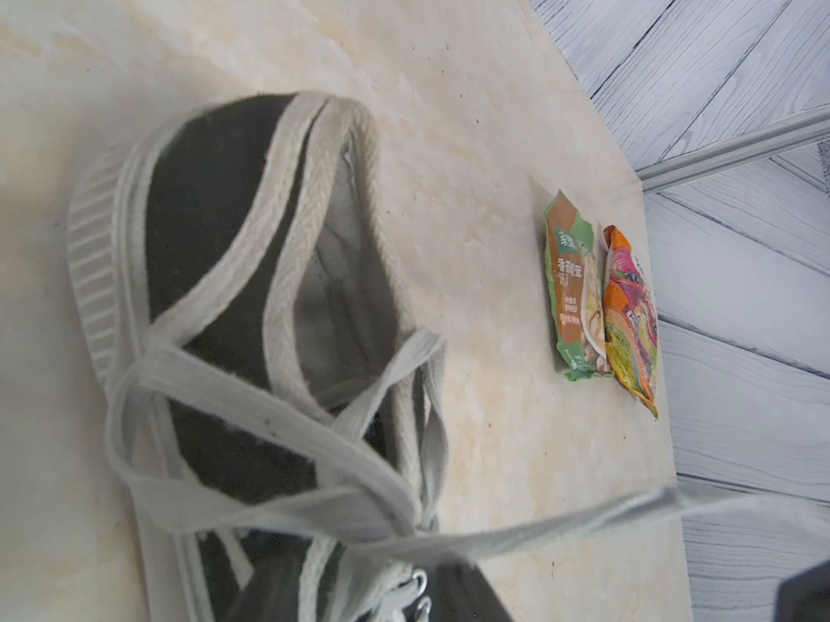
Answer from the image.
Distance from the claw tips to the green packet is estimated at 15 in.
